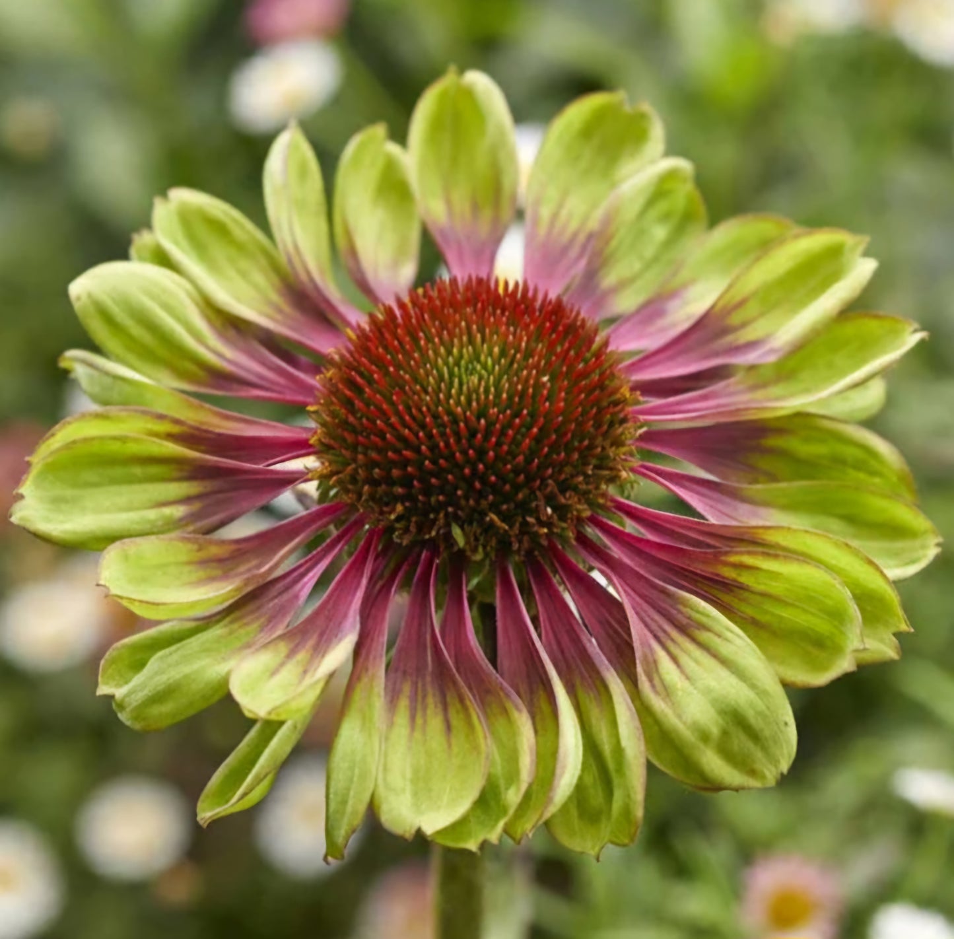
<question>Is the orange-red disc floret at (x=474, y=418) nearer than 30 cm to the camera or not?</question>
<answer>yes</answer>
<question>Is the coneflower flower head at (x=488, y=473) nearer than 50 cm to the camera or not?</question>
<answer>yes</answer>
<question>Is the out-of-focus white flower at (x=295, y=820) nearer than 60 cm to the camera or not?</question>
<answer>yes</answer>
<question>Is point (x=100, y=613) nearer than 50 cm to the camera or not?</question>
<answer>yes</answer>
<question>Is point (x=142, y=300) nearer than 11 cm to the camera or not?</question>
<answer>no</answer>
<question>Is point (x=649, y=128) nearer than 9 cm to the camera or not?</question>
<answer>no</answer>
